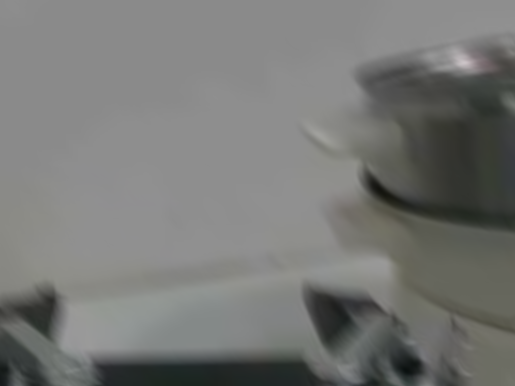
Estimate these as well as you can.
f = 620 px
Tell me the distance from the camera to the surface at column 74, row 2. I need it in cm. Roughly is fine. 64cm
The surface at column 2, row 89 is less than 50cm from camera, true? no
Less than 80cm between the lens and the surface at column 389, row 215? yes
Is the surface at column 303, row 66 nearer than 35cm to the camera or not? no
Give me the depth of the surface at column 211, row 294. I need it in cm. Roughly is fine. 67cm
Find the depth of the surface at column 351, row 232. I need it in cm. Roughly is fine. 41cm
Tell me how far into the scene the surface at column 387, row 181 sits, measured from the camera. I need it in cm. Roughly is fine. 40cm
